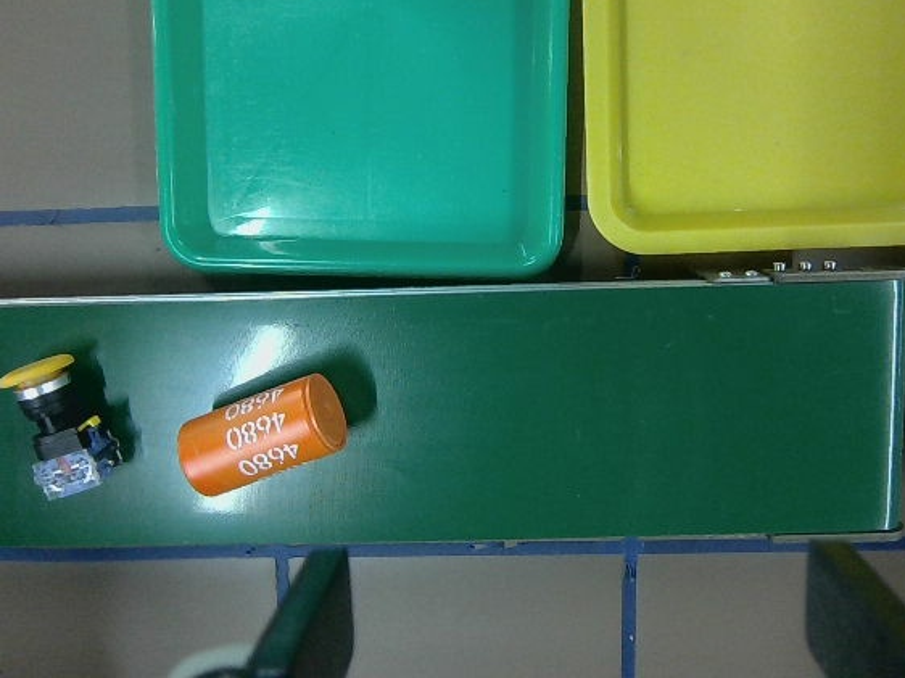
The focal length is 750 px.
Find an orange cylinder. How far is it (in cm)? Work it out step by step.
Location: (292, 424)
Endpoints: (180, 465), (342, 405)
Size in pixels = √((342 − 180)² + (465 − 405)²) = 173 px
Actual size ≈ 9.2 cm
Distance from the camera = focal length × actual size ÷ size in pixels = 750 × 9.2 ÷ 173 = 39.9 cm
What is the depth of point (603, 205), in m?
0.46
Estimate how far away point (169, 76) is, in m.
0.46
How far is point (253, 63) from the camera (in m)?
0.47
